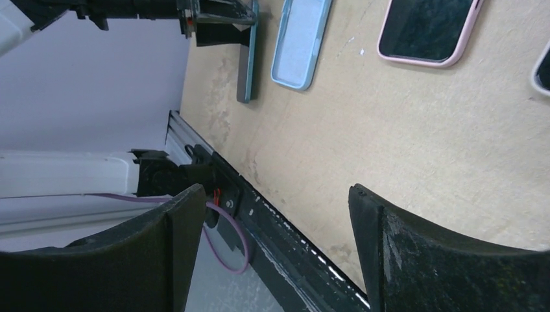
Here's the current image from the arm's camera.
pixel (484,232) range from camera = 0.216 m
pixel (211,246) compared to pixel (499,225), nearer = pixel (499,225)
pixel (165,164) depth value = 0.449 m
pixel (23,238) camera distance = 0.631 m
